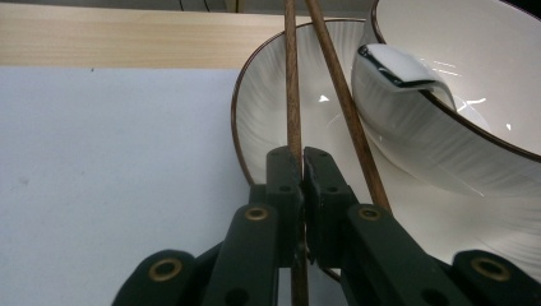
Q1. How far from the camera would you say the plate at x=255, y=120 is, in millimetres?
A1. Maybe 145 millimetres.

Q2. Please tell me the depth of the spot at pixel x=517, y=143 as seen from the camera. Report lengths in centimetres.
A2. Maybe 14.1 centimetres.

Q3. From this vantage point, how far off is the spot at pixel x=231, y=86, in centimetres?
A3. Its depth is about 18.2 centimetres.

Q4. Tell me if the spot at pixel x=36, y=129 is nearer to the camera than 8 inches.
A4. yes

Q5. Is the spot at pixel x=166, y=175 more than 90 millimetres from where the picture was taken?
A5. yes

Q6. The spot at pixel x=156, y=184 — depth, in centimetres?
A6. Approximately 13.5 centimetres.

